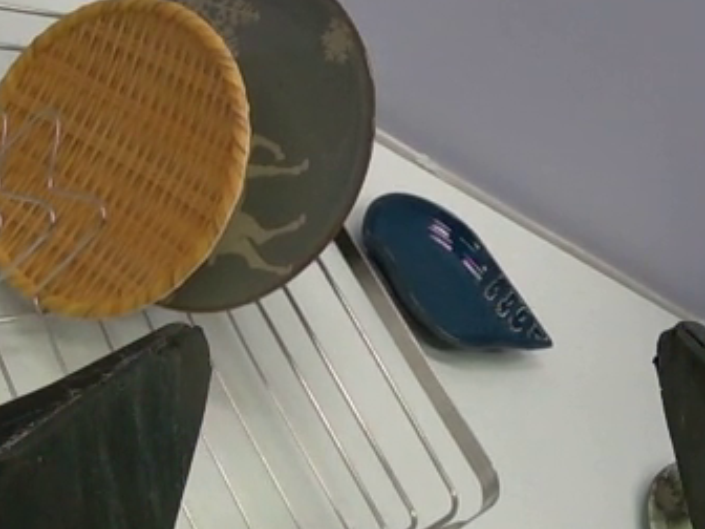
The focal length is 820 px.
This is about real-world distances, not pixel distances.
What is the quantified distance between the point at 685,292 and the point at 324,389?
0.69 m

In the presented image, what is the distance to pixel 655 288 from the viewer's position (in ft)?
3.52

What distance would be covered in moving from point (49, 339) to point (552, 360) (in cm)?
48.9

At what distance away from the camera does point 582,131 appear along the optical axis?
2.912 feet

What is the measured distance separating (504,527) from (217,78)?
0.39 m

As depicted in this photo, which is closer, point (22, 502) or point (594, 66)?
point (22, 502)

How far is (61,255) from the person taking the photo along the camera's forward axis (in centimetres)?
47.3

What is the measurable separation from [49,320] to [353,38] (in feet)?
0.76

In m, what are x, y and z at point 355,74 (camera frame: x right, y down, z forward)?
(0.003, -0.106, 0.459)

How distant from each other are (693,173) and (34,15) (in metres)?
0.70

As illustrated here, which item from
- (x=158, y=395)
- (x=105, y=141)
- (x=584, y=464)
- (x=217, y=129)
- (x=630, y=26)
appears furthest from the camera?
(x=630, y=26)

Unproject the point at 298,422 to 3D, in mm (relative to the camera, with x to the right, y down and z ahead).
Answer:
(-34, 104, 552)

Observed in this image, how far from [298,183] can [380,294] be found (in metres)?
0.10

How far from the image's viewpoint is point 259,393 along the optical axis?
54.7cm

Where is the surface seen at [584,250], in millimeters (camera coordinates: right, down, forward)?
(292, -17, 1008)

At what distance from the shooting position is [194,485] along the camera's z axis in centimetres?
47.6

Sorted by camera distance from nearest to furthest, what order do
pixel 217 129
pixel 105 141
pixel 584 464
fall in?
pixel 217 129 → pixel 105 141 → pixel 584 464

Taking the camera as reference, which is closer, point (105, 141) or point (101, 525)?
point (101, 525)

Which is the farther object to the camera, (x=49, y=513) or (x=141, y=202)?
(x=141, y=202)

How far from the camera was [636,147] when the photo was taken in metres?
0.90

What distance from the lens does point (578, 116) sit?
87.3 centimetres

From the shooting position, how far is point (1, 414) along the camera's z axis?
10.5 cm

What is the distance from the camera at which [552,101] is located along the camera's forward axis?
33.85 inches
